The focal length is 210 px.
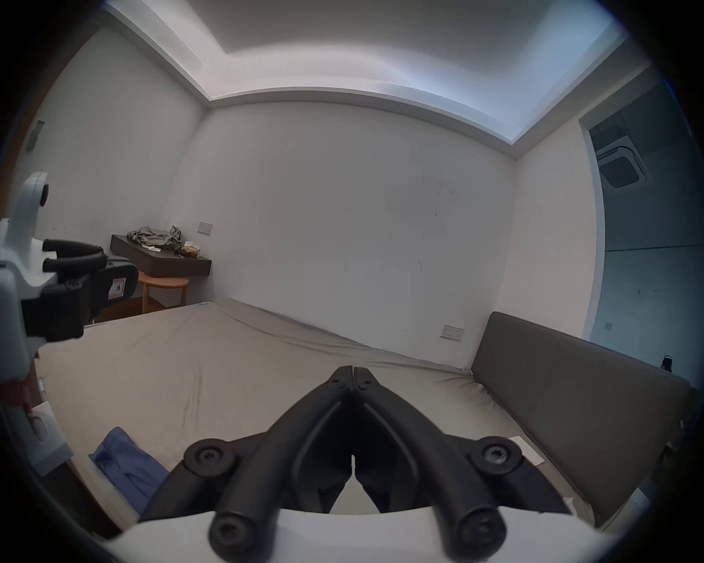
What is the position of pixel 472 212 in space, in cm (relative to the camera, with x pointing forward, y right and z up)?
(136.3, 91.8, 52.8)

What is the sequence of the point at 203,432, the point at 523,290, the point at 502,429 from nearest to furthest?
the point at 203,432, the point at 502,429, the point at 523,290

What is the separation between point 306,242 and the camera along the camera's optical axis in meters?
1.46

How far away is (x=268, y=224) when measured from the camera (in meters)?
1.48

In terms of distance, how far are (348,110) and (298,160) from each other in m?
0.63

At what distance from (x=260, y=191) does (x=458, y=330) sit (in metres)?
1.87

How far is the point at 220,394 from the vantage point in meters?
0.53

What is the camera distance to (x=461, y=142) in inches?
52.57

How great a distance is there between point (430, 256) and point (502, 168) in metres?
1.09

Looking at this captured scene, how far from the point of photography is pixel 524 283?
108.6 centimetres

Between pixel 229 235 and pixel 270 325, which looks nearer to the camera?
pixel 270 325

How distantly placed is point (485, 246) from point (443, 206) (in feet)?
1.47

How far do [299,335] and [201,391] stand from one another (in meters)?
0.78

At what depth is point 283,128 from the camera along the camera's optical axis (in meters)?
1.43

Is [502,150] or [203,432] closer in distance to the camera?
[203,432]

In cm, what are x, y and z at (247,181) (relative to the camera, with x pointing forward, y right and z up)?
(147.4, -86.4, 83.4)

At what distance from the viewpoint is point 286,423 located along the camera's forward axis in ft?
0.20

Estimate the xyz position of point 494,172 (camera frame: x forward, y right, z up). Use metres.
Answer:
(1.327, 1.193, 0.916)

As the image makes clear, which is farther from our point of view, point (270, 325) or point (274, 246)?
point (274, 246)

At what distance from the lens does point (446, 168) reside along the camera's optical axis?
1.36 meters

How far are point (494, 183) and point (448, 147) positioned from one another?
482mm

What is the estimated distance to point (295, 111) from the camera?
1415mm

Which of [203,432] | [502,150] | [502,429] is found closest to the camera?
[203,432]
